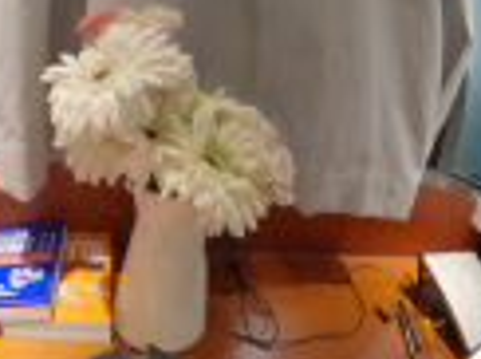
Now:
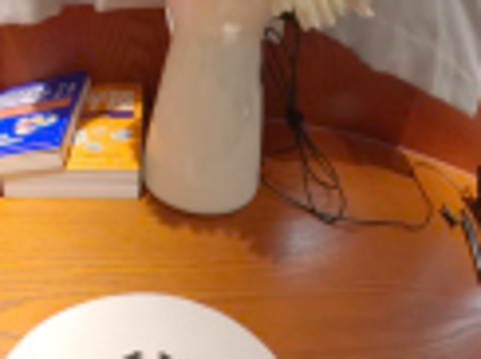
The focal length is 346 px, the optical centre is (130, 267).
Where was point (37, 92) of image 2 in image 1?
[23, 239]
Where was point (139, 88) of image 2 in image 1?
[108, 238]
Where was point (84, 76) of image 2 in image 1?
[62, 225]
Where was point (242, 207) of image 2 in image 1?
[192, 344]
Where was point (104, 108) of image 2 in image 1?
[80, 259]
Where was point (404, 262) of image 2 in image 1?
out of view
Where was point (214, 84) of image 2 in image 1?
[169, 260]
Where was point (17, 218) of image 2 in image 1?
[15, 357]
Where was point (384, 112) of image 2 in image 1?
[323, 230]
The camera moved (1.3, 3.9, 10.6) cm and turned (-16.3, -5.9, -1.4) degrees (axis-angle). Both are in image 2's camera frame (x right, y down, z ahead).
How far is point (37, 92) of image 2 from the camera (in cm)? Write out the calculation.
Match in image 1: (23, 239)
Lens distortion: too large to triangulate
Estimated depth ≈ 42.2 cm
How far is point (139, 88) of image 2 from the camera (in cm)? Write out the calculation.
Match in image 1: (108, 238)
Lens distortion: too large to triangulate
Estimated depth ≈ 44.4 cm
